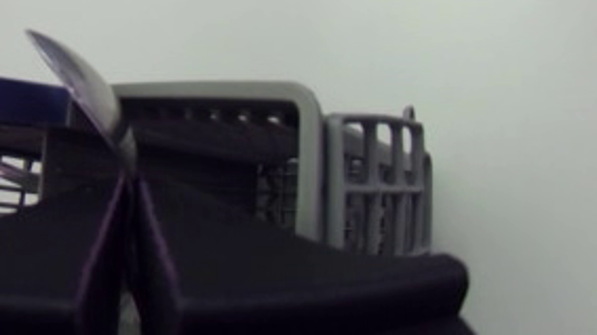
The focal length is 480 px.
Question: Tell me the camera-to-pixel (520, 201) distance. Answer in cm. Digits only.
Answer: 17.0

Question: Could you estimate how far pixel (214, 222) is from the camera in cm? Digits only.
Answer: 7.2

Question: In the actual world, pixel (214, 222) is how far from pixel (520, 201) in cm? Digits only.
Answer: 13.9

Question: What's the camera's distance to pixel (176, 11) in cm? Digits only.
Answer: 24.9

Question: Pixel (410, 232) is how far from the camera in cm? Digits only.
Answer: 13.0

